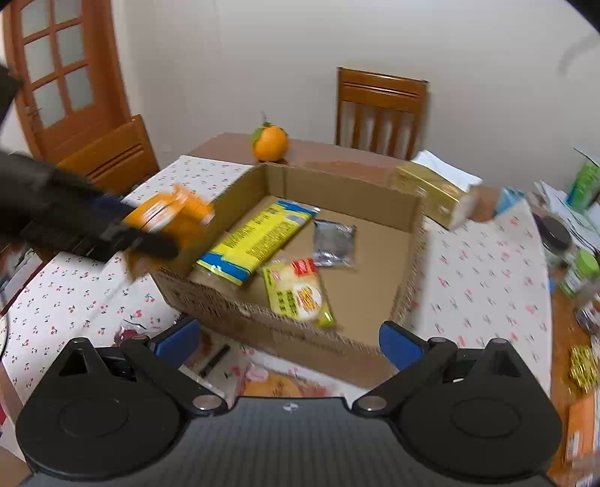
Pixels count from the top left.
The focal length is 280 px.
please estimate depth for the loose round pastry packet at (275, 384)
Roughly 22.6 centimeters.

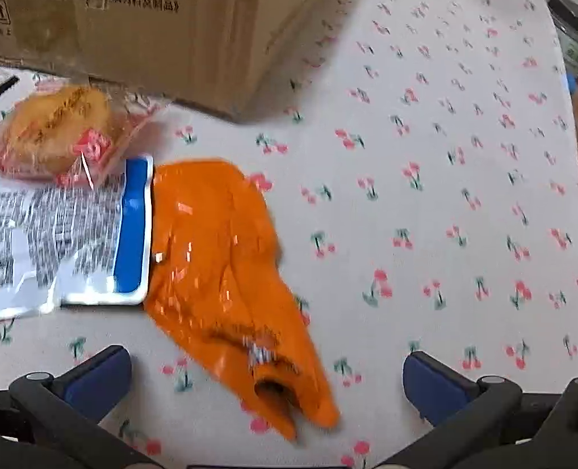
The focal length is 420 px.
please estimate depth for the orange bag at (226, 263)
Roughly 15.5 centimeters.

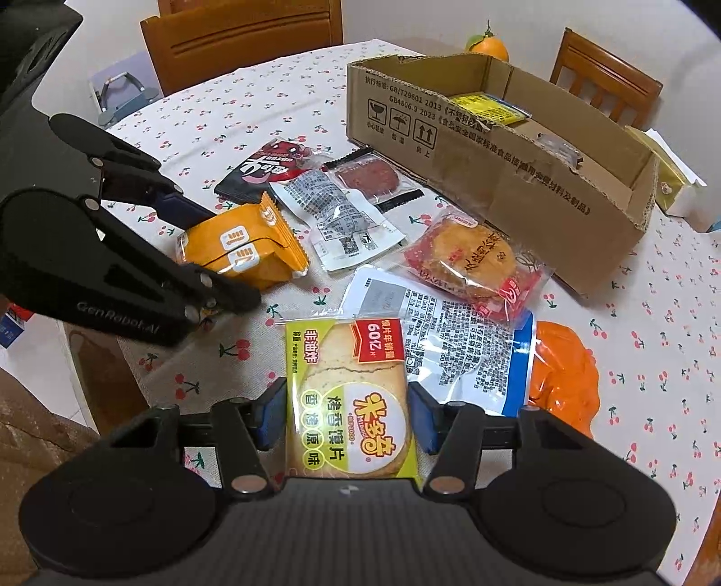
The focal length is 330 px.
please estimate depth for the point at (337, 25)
Roughly 49.2 centimeters.

